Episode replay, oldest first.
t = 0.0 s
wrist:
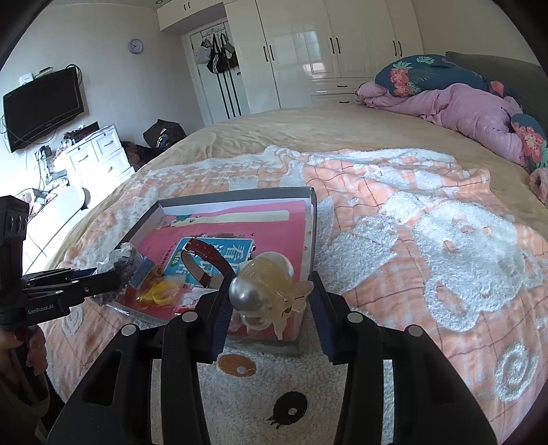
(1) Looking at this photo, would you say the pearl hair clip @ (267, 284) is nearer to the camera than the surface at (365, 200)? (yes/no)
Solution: yes
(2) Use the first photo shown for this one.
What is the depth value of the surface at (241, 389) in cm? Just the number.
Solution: 13.6
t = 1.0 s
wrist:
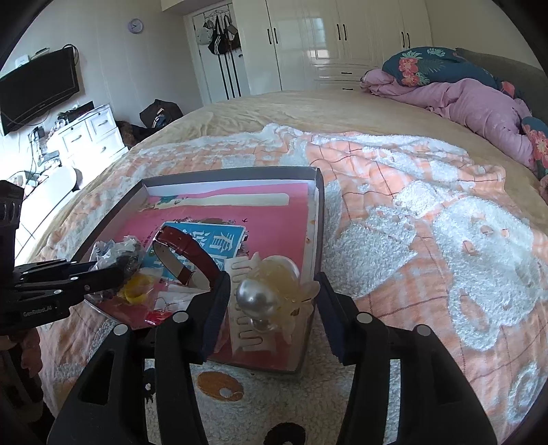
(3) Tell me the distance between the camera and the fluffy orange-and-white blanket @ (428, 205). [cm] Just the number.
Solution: 21.1
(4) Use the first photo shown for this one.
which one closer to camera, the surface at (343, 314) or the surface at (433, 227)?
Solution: surface at (343, 314)
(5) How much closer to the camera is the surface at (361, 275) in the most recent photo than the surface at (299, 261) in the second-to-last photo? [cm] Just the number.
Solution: 7.8
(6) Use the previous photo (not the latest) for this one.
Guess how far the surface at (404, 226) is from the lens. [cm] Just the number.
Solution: 25.0
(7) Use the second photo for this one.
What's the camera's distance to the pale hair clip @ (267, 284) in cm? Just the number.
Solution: 9.7
